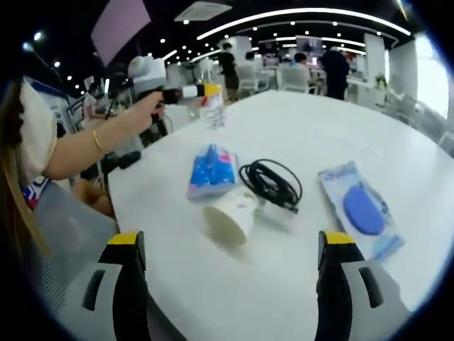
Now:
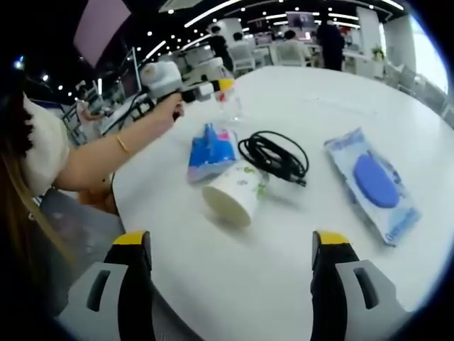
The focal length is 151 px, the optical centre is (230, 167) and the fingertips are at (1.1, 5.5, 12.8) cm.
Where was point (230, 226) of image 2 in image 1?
[226, 244]
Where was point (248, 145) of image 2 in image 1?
[249, 171]
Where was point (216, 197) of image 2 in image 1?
[216, 217]
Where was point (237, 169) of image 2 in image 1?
[237, 193]
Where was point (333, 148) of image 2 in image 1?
[326, 179]
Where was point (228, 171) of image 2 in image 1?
[229, 194]
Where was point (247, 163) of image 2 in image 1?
[247, 189]
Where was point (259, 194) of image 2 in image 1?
[255, 217]
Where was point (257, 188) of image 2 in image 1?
[254, 212]
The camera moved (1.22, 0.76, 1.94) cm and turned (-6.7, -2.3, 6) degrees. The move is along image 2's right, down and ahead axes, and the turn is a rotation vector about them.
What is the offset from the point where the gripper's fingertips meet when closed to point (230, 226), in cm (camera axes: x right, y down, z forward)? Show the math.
Same point in image 1: (226, 244)
Lens distortion: small
Corrected for the turn = (226, 244) rotated by (6.7, 2.3, -6) degrees = (239, 223)
Shift in x = 239 - 230 = 9 px, too small to triangulate
Estimated depth ~ 19.3 cm
Right of the camera ~ 0.0 cm
Down from the camera ~ 8.0 cm
From the fingertips = (right, down, depth) - fingertips = (0.0, 8.0, 19.3) - (1.1, 5.5, 12.8) = (-1.1, 2.5, 6.5) cm
Between the fingers? no
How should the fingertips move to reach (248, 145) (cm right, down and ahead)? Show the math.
Same point in image 1: (249, 171)
Lens distortion: small
Corrected for the turn = (249, 171) rotated by (6.7, 2.3, -6) degrees = (255, 151)
Shift in x = 255 - 248 = 7 px, too small to triangulate
Estimated depth ~ 20.9 cm
Right of the camera = (x - centre x) * depth / focal length = (248 - 230) * 20.9 / 151 = 2.5 cm
Down from the camera = (y - centre y) * depth / focal length = (145 - 167) * 20.9 / 151 = -3.0 cm
From the fingertips = (right, down, depth) - fingertips = (2.5, -3.0, 20.9) - (1.1, 5.5, 12.8) = (1.4, -8.5, 8.1) cm
Between the fingers? no
